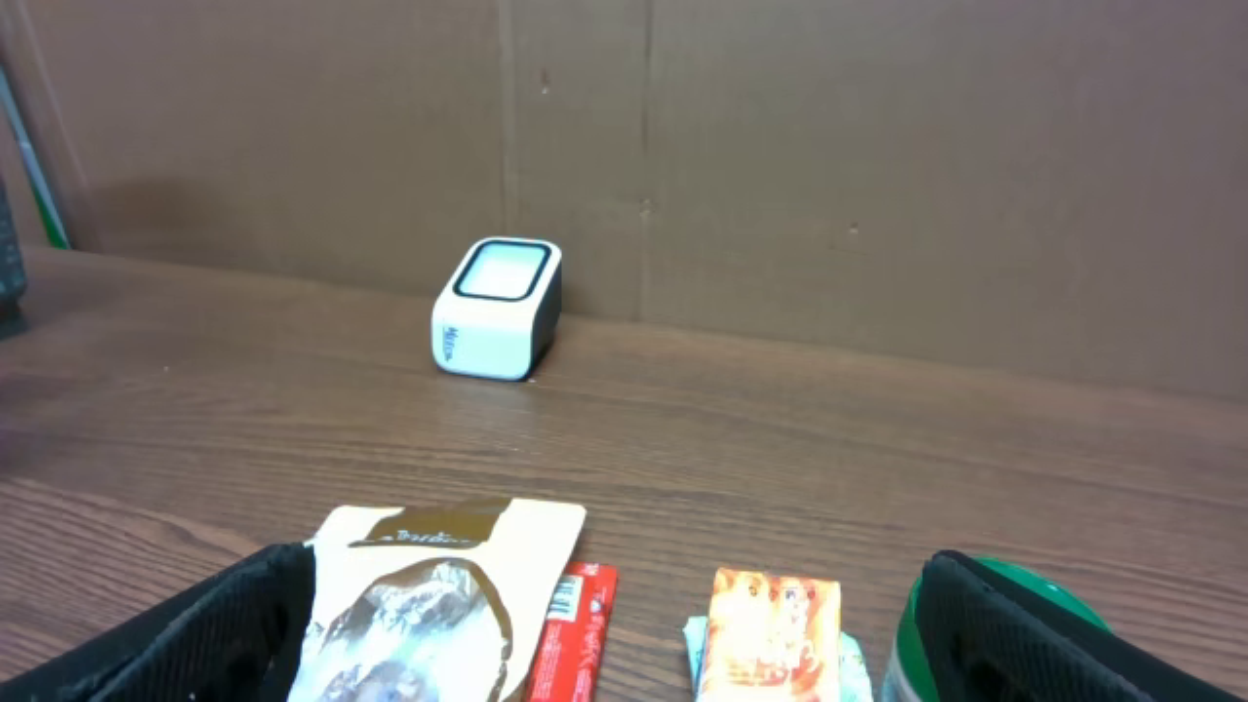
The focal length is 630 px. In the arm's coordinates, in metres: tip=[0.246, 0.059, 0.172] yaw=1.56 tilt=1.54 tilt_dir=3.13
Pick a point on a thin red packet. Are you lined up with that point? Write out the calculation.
Thin red packet: at (574, 634)
Going straight down, the gripper lands: below the picture
Error right in the picture ≈ -0.016 m
Error up in the picture ≈ 0.134 m
Picture right, in the arm's axes = (cos(yaw), sin(yaw)) = (cos(1.56), sin(1.56)) = (0.011, 1.000)
Picture up, in the arm's axes = (-sin(yaw), cos(yaw)) = (-1.000, 0.011)
Move = error right × picture right + error up × picture up = -0.016 × (0.011, 1.000) + 0.134 × (-1.000, 0.011) = (-0.134, -0.015) m
Target = tip + move = (0.246, 0.059) + (-0.134, -0.015) = (0.112, 0.044) m
Distance to move = √((-0.134)² + (-0.015)²) = 0.135 m
Lined up (within 0.02 m)? 0.135 ≥ 0.02, so no
